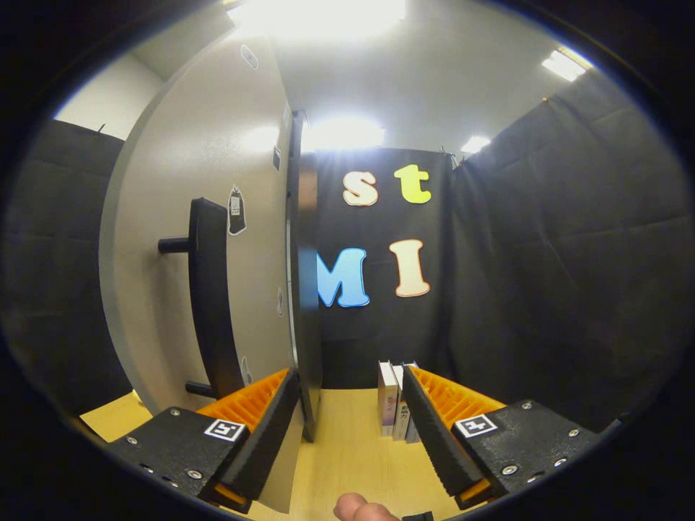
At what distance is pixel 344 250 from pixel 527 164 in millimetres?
919

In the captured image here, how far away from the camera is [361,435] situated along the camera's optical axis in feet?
1.635

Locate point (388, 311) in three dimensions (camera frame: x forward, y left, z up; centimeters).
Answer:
(107.0, -19.0, -27.2)

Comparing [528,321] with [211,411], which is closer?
[211,411]

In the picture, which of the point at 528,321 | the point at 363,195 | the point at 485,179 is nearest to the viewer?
the point at 528,321

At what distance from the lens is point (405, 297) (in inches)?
42.54

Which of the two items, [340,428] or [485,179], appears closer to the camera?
[340,428]

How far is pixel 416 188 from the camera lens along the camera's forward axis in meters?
1.212

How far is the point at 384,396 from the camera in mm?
461

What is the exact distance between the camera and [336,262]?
1122 millimetres

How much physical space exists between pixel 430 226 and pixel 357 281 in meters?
0.497

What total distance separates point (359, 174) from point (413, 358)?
1.129m

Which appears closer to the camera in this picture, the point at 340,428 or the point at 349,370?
the point at 340,428

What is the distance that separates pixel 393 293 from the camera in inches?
42.78

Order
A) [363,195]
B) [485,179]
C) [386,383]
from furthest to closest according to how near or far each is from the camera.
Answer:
[363,195] > [485,179] > [386,383]

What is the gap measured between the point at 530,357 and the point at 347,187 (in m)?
1.231

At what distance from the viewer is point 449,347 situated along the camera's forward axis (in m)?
0.998

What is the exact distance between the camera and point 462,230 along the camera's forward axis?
111.4 cm

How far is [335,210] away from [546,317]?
1.076m

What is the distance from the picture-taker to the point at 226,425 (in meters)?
0.061

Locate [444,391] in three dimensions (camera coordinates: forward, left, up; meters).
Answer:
(0.102, -0.052, -0.080)

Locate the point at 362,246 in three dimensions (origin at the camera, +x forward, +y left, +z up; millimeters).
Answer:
(1137, -71, 78)

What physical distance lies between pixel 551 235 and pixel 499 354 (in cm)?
56.5
